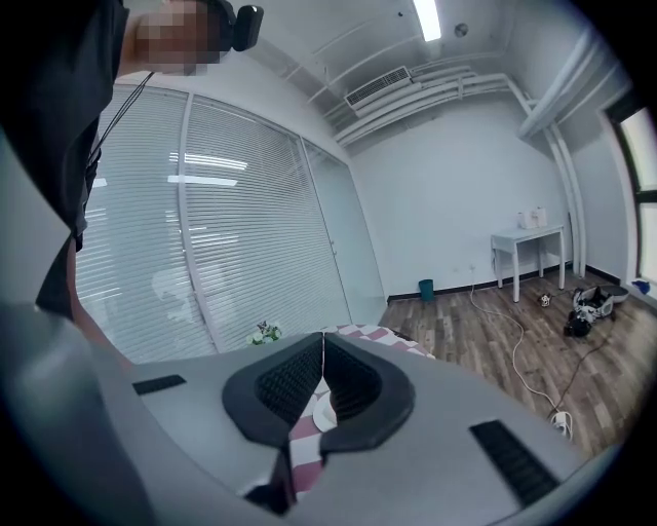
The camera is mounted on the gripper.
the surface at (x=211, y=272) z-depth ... 0.6 m.
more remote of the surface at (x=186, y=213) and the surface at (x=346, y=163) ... The surface at (x=346, y=163).
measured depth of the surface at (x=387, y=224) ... 2.4 m.
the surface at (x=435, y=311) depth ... 1.7 m.
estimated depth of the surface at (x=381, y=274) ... 2.4 m.
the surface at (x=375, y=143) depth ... 2.2 m.
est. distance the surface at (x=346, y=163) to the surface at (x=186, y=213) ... 2.3 m.
